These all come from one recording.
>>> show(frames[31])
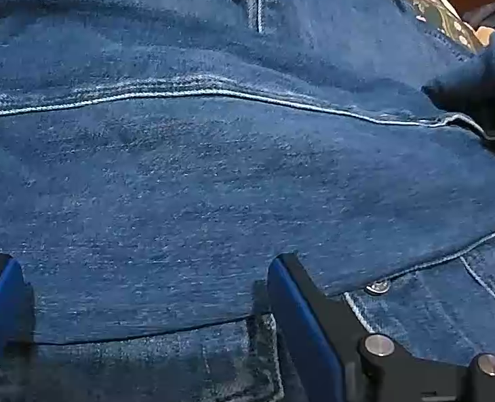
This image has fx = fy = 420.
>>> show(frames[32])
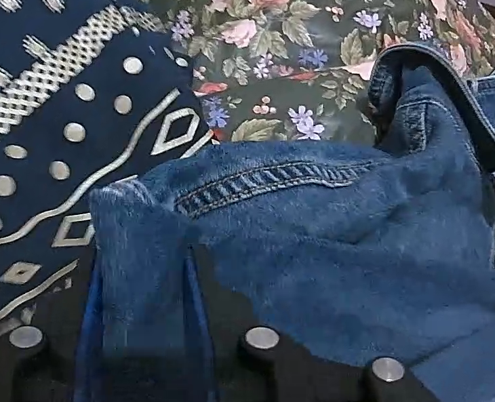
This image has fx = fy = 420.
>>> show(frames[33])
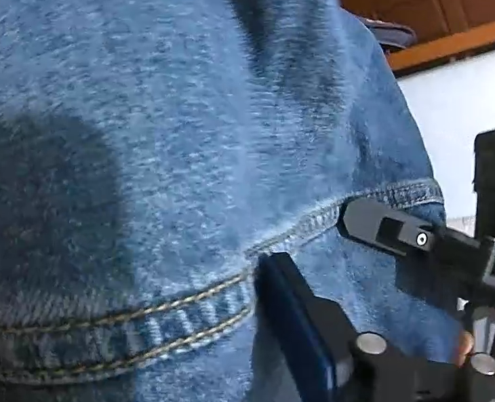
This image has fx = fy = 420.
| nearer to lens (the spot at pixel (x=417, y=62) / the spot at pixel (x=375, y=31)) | the spot at pixel (x=417, y=62) |
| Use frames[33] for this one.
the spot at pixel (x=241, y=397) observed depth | 9.1 centimetres |
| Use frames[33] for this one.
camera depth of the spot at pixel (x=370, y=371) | 8.2 centimetres |
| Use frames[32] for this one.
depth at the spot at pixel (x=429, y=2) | 38.2 centimetres |
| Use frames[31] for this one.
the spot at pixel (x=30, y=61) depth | 17.5 centimetres |
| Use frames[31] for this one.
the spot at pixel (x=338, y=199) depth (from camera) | 17.3 centimetres |
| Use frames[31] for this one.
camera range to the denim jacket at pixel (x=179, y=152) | 17.0 centimetres |
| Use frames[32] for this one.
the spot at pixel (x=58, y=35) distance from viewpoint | 16.2 centimetres |
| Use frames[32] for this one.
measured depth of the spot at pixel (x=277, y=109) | 27.6 centimetres |
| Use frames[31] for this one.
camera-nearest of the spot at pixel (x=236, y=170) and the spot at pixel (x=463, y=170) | the spot at pixel (x=236, y=170) |
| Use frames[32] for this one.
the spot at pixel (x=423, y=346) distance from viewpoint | 16.7 centimetres |
